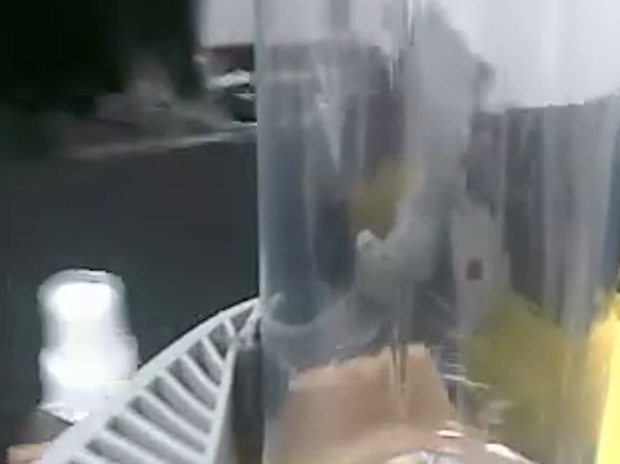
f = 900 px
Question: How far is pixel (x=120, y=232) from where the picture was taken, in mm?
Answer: 508

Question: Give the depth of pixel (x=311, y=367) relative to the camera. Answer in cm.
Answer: 11.4

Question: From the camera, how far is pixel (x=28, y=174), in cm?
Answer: 54.1

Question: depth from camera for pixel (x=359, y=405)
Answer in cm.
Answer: 11.3

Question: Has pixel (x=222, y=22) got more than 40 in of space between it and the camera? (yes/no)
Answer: yes

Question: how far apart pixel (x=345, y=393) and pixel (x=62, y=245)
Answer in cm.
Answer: 40.5

